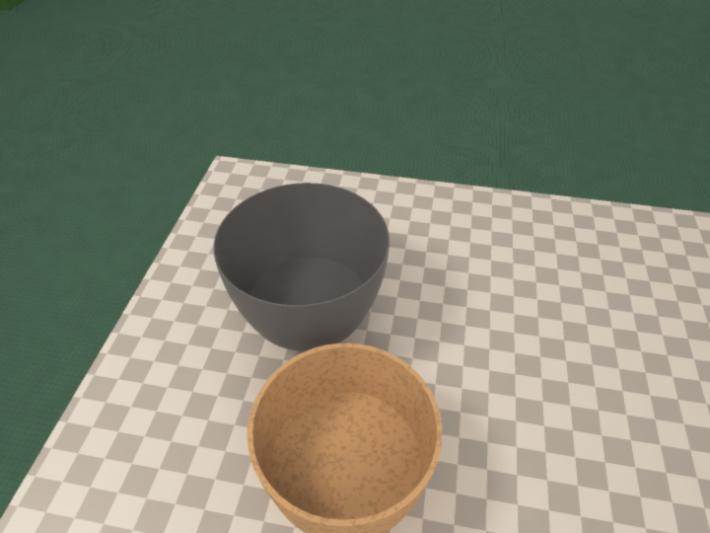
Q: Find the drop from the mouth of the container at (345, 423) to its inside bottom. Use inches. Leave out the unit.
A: 2.3
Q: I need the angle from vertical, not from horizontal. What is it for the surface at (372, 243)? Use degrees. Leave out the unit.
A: 10
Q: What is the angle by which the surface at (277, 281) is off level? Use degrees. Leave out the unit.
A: 0
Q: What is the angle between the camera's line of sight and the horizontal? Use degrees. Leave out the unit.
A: 47
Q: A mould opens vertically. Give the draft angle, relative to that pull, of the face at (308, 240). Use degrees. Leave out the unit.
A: 17
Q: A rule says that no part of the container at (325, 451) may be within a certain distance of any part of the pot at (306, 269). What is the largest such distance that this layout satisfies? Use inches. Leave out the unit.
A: 0.8
